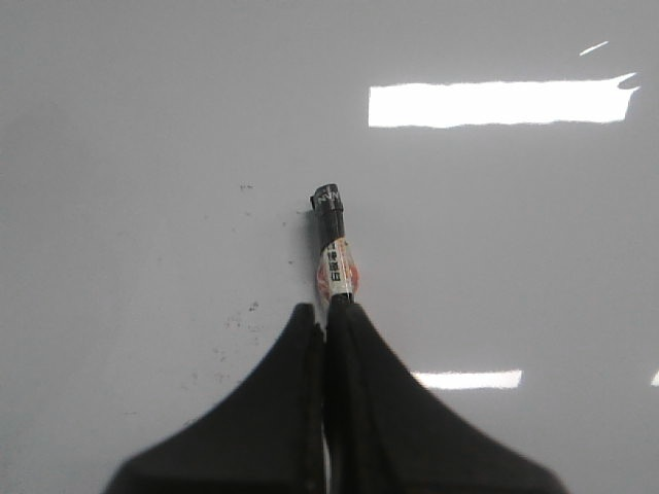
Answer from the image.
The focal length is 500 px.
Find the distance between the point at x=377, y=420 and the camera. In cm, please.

7.1 centimeters

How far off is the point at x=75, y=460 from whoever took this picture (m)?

0.324 meters

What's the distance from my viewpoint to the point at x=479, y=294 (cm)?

36.6 centimeters

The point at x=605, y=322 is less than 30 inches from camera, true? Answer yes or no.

Yes

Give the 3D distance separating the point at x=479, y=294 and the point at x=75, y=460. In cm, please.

29.1 centimeters

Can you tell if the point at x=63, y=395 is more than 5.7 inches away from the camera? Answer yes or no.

Yes

